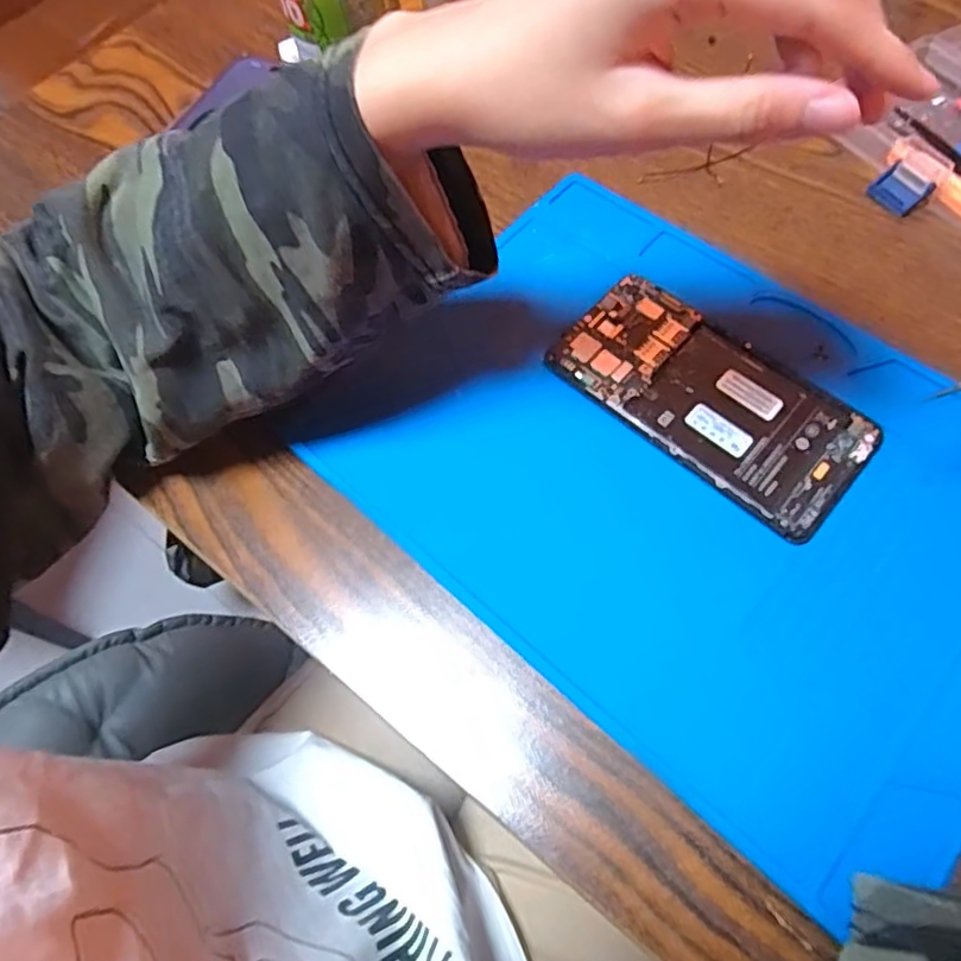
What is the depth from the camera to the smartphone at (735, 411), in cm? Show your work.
Edges: (590, 308), (845, 493)
True size across the line of sight ≈ 15.0 cm
Apparent size = sqrt((845 - 590)^2 + (493 - 308)^2) = 315 px
Focal length ≈ 720 px
Distance from the camera = focal length * true size / apparent size = 720 * 15.0 / 315 = 34.3 cm
